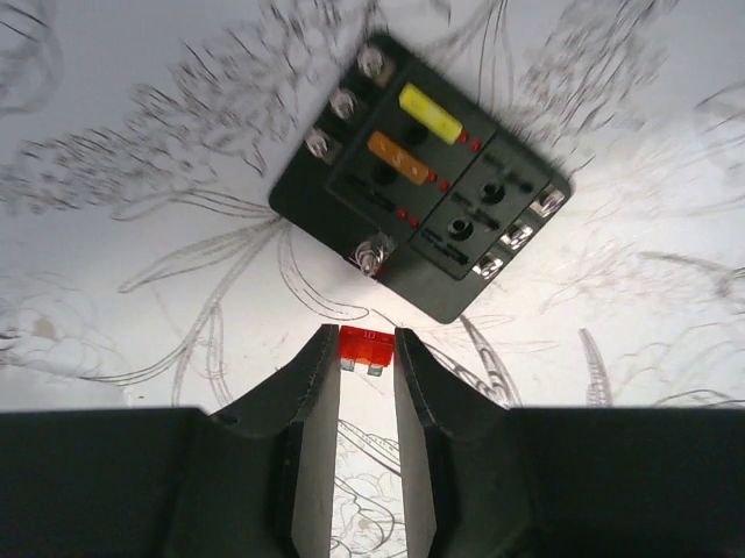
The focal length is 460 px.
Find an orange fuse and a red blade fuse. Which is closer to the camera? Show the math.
Orange fuse: at (381, 144), depth ≈ 12.8 cm
Red blade fuse: at (363, 345), depth ≈ 15.0 cm
Comparison: 12.8 < 15.0
Answer: orange fuse
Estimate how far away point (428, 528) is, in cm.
6.6
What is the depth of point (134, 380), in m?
0.211
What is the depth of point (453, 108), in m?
0.133
